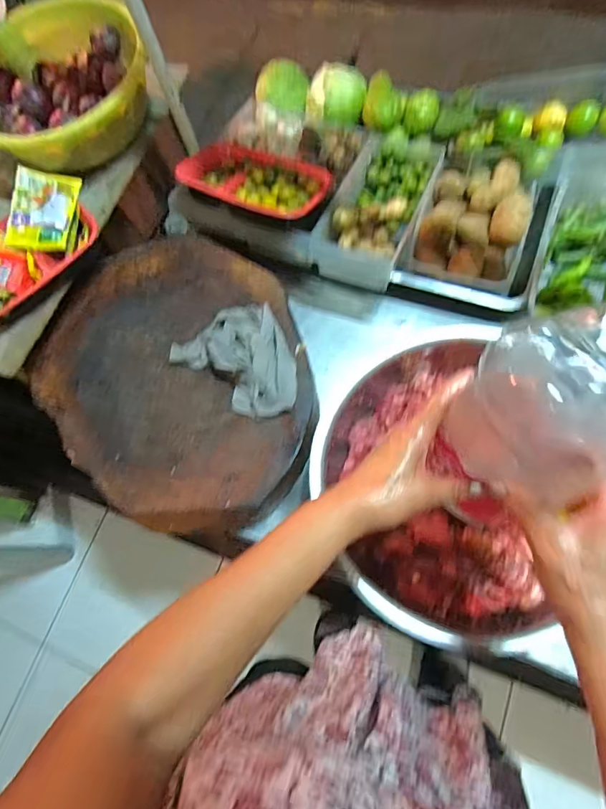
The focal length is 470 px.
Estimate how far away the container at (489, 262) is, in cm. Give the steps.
Opposite edges: (509, 157), (463, 304)
True size ≈ 24.2 cm
Size in the image = √((509 − 463)² + (304 − 157)²) = 154 px
Depth = focal length × true size / size in the image = 470 × 24.2 / 154 = 73.9 cm
